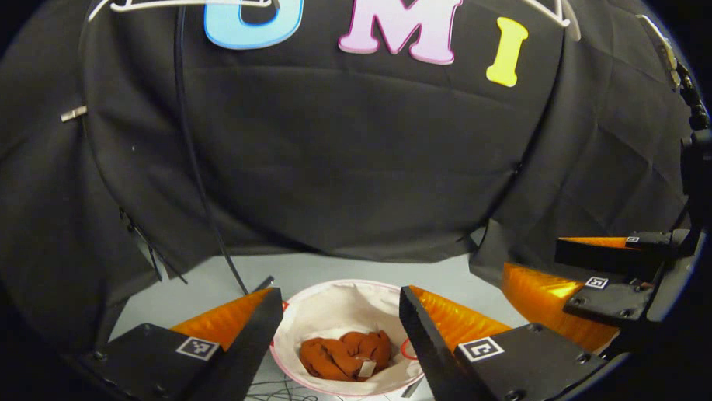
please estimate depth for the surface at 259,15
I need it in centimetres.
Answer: 43.1
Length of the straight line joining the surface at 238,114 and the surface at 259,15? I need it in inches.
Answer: 13.2
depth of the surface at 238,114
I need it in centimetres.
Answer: 62.1
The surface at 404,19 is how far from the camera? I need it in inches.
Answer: 19.5
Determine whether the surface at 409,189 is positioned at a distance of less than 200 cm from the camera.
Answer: yes
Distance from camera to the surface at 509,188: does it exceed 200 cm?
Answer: no
